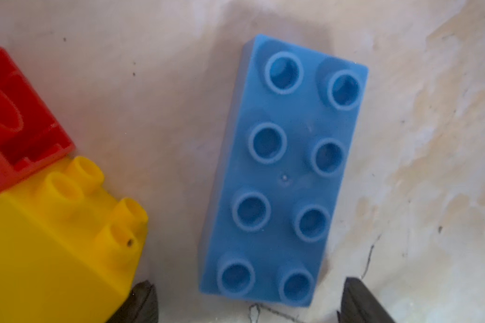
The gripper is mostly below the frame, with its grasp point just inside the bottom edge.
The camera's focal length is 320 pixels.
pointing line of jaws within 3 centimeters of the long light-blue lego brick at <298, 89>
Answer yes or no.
no
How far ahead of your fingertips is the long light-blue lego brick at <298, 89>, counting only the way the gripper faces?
1.4 centimeters or so.
